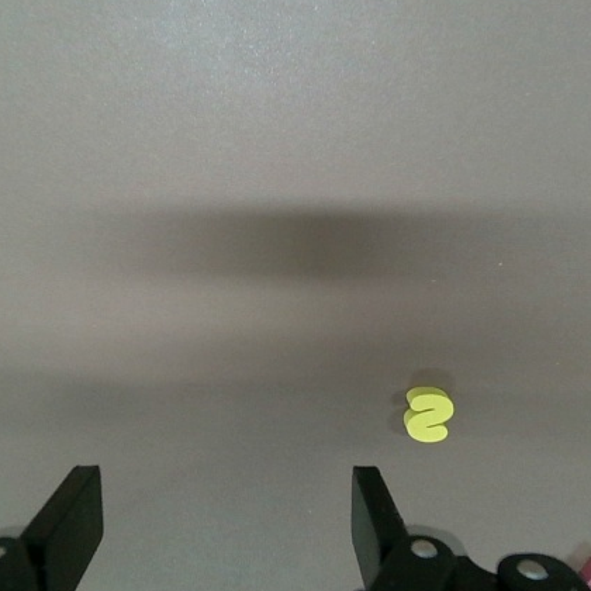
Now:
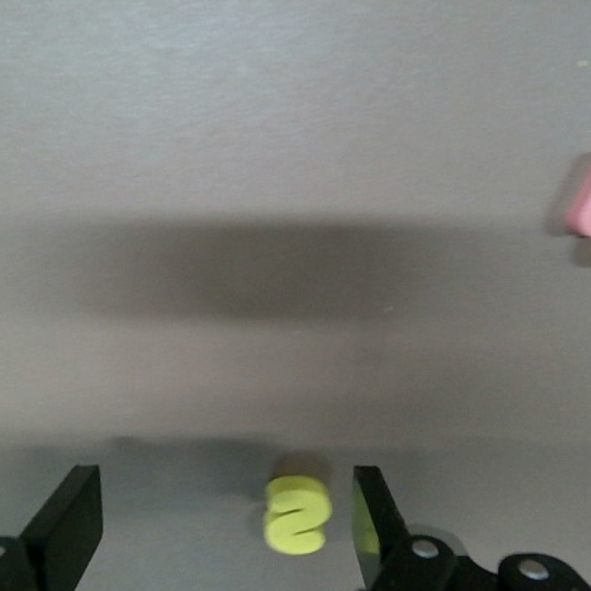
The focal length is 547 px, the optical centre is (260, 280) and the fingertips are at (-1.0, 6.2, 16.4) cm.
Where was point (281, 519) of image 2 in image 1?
[418, 416]
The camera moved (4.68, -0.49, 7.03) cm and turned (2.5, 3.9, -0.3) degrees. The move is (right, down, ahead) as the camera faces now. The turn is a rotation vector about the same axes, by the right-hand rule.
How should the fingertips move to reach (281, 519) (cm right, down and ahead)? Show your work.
Same point in image 1: (418, 416)
Lens distortion: small
Without the rotation = (418, 416) rotated by (-2.5, -3.9, 0.3) degrees = (379, 440)
Shift in x = 379 - 281 = 98 px
Pixels from centre = 379 - 260 = 119 px
Depth = (focal length * move right - pixels from centre * move ahead) / shift = (547 * 4.68 - 119 * 7.03) / 98 = (2559.96 - 836.57) / 98 = 1723.39 / 98 = 17.6 cm
Right of the camera = (x - centre x) * depth / focal length = (281 - 260) * 17.6 / 547 = 0.7 cm
Down from the camera = (y - centre y) * depth / focal length = (519 - 280) * 17.6 / 547 = 7.7 cm
From the fingertips = (right, down, depth) - fingertips = (0.7, 7.7, 17.6) - (-1.0, 6.2, 16.4) = (1.7, 1.5, 1.2) cm
Between the fingers? maybe
